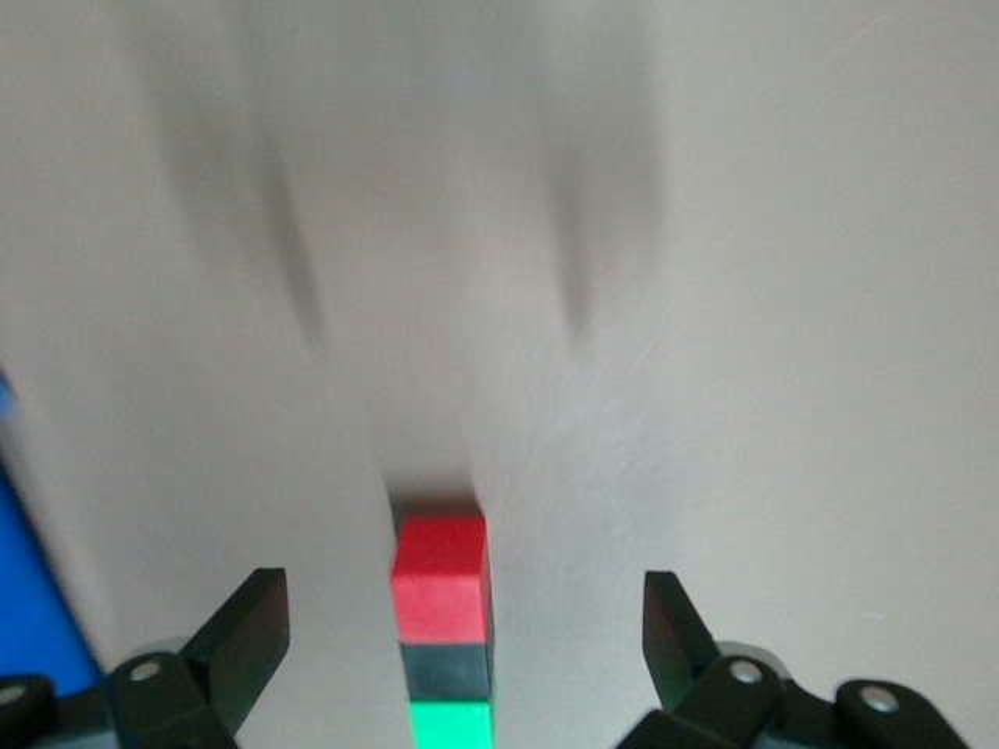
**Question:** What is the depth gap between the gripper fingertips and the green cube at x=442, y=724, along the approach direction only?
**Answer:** 6.2 cm from the fingertips.

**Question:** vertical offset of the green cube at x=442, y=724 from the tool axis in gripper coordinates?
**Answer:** Move 7.7 cm down.

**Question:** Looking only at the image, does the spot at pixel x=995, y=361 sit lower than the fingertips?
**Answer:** No.

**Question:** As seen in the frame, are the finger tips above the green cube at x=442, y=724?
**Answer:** Yes.

